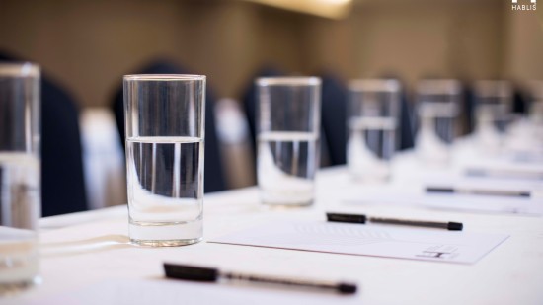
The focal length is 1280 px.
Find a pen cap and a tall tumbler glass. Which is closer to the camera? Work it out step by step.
Pen cap: at (191, 272), depth ≈ 87.5 cm
Tall tumbler glass: at (164, 158), depth ≈ 100.3 cm
Comparison: 87.5 < 100.3
Closer to the camera: pen cap
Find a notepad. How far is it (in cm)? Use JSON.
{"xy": [369, 242], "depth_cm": 102.0}
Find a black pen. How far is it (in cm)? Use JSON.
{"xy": [255, 278], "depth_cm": 86.6}
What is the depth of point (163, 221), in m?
1.00
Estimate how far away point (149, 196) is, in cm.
100.2
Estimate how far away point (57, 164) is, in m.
1.50
